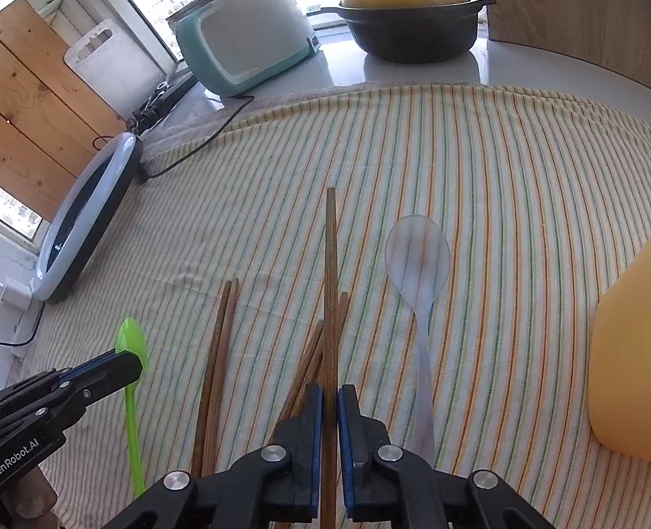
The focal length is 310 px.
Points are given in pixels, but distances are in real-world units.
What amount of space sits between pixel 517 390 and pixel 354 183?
16.5cm

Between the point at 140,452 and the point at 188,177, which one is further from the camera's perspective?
the point at 188,177

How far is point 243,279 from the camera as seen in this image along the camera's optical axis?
0.668 feet

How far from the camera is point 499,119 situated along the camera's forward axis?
0.679 feet

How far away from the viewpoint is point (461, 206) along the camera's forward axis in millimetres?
181

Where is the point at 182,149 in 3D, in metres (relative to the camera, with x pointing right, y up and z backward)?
(-0.159, 0.136, -0.311)

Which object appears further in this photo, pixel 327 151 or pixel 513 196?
pixel 327 151

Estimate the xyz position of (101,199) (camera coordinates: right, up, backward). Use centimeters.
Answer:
(-22.9, 7.7, -25.7)

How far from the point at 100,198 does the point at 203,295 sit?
18.1cm

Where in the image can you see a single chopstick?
[331, 283]

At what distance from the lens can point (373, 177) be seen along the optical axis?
212 mm

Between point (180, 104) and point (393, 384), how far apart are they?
51.9 cm

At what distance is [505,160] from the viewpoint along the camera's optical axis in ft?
0.615

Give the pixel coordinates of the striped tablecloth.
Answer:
(499, 171)

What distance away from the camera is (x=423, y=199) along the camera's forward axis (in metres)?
0.191

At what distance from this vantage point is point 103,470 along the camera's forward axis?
16.5 cm

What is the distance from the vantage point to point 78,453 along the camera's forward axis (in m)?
0.179

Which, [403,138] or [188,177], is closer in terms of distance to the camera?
[403,138]

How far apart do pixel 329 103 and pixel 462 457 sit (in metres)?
0.294
